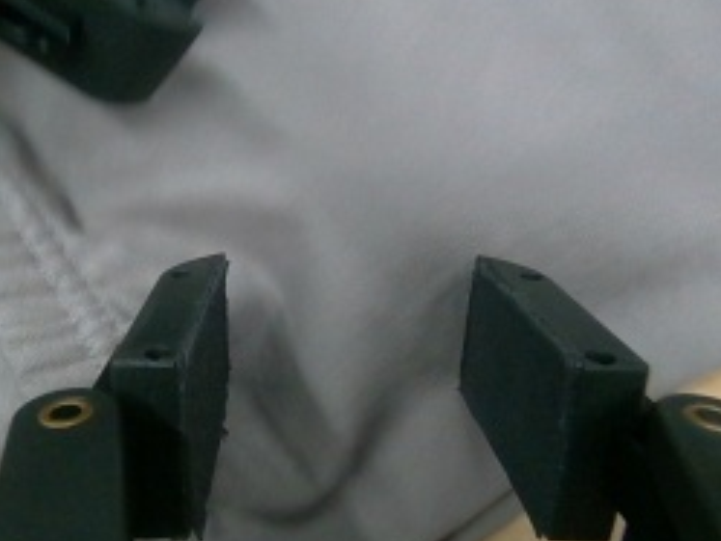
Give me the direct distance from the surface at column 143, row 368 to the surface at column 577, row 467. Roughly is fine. 49 mm.
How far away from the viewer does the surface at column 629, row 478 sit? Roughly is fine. 70 mm.
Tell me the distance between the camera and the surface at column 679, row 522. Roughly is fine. 60 mm.
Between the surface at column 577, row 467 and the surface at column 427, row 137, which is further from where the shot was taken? The surface at column 427, row 137.
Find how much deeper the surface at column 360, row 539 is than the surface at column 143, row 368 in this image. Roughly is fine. 25 mm.
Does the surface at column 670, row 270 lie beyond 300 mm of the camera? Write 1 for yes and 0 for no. 0
